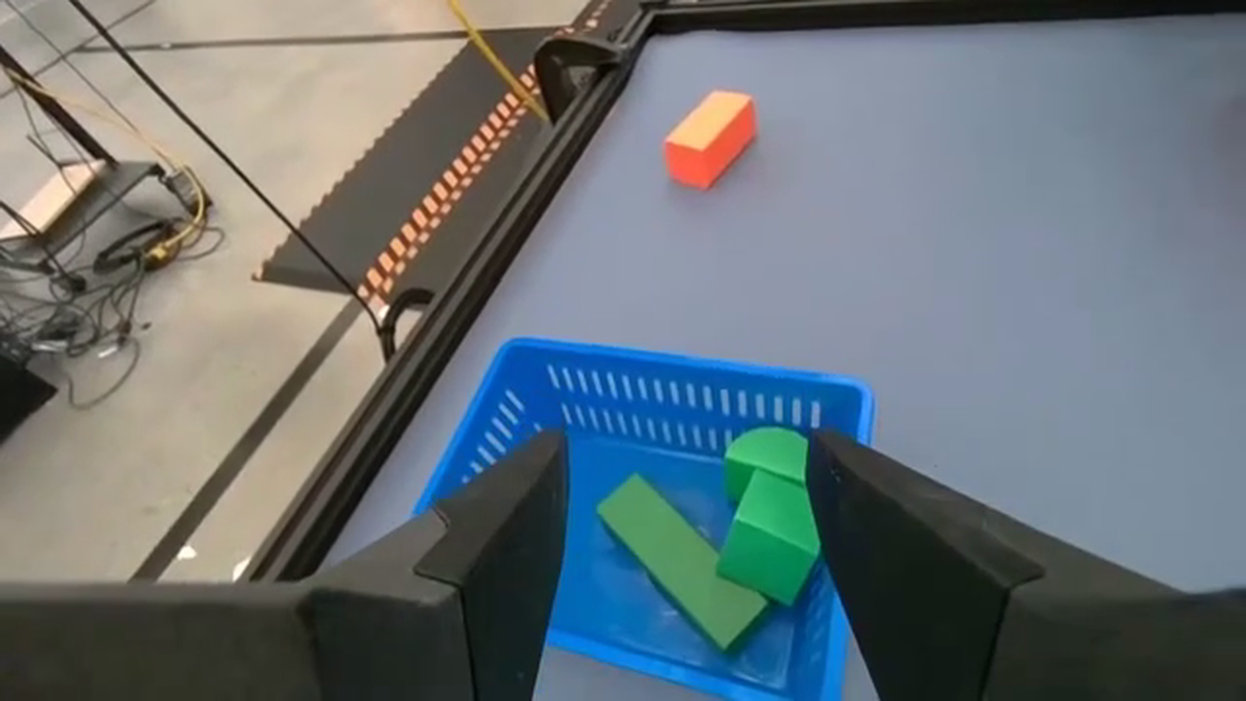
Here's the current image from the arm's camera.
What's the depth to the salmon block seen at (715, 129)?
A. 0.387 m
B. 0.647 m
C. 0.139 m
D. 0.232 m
A.
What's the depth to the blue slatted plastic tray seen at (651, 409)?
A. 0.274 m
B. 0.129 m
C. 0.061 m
A.
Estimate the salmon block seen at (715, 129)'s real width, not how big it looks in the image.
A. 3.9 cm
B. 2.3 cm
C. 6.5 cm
A.
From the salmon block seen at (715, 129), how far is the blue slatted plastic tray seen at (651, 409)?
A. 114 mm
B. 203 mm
B.
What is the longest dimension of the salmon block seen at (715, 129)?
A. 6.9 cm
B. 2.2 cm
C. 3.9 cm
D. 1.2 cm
A.
